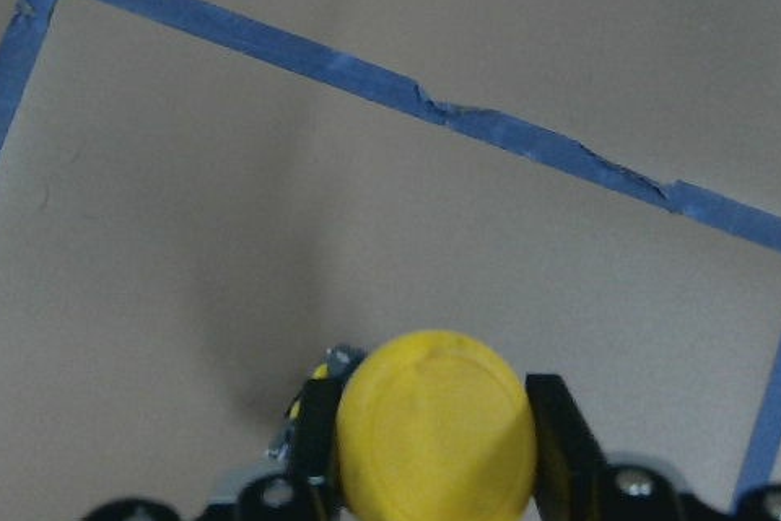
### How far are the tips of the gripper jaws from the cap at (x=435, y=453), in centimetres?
2.5 cm.

